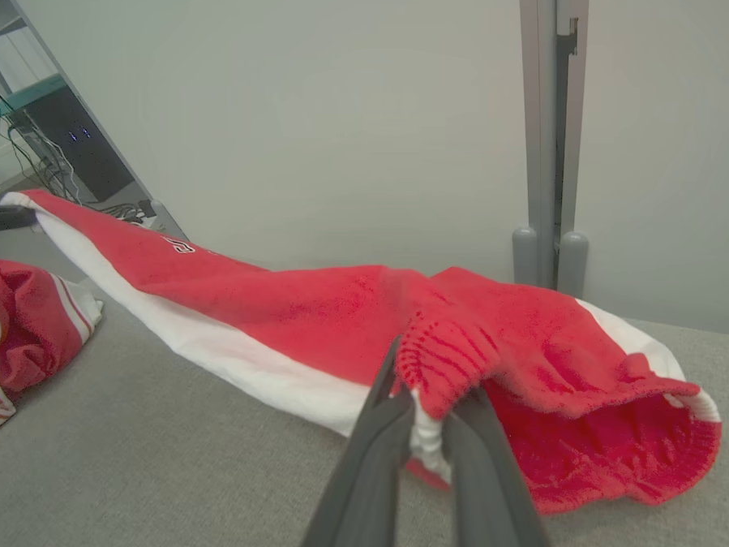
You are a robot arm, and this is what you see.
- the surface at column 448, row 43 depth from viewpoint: 48.5 centimeters
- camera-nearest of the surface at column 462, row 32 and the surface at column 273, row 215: the surface at column 462, row 32
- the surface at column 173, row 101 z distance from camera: 84.1 centimeters
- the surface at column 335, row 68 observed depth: 59.4 centimeters
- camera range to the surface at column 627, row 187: 46.2 centimeters
